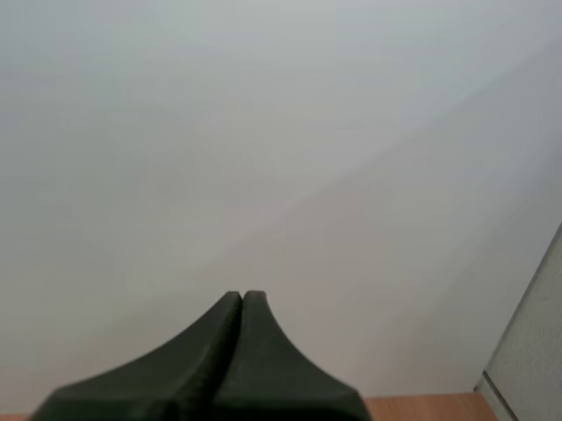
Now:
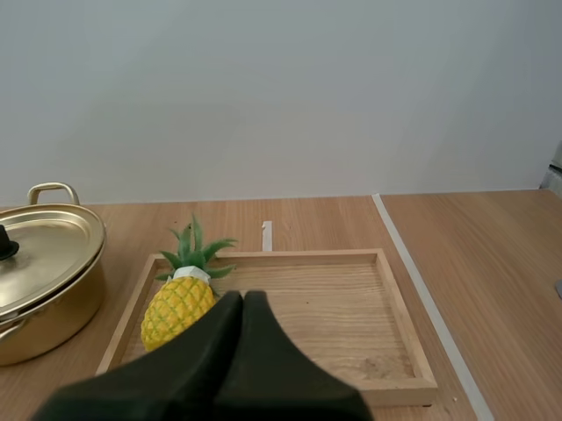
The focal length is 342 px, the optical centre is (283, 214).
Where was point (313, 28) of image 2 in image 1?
[277, 301]
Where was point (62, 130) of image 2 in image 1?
[44, 363]
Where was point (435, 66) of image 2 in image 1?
[382, 321]
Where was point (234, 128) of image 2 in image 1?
hidden
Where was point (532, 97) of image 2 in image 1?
[462, 336]
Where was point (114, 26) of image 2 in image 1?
[102, 300]
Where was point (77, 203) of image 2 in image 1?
out of view
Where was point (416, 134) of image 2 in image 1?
[367, 361]
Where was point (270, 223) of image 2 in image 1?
out of view
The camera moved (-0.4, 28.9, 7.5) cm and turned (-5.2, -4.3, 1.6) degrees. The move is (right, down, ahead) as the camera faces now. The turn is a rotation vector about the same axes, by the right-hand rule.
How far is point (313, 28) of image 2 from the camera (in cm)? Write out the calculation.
In image 1: (277, 301)
Lens distortion: small
Without the rotation = (277, 301) rotated by (5.2, 4.3, -1.6) degrees = (305, 268)
Shift in y = 268 - 28 = 240 px
Pixels from centre = 268 - 214 = 54 px
Depth = (focal length * move down - pixels from centre * move ahead) / shift = (342 * 28.9 - 54 * 7.5) / 240 = (9883.8 - 405) / 240 = 9478.8 / 240 = 39.5 cm
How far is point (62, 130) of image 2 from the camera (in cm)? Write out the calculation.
In image 1: (44, 363)
Lens distortion: small
Without the rotation = (44, 363) rotated by (5.2, 4.3, -1.6) degrees = (91, 327)
Shift in y = 327 - 130 = 197 px
Pixels from centre = 327 - 214 = 113 px
Depth = (focal length * move down - pixels from centre * move ahead) / shift = (342 * 28.9 - 113 * 7.5) / 197 = (9883.8 - 847.5) / 197 = 9036.3 / 197 = 45.9 cm
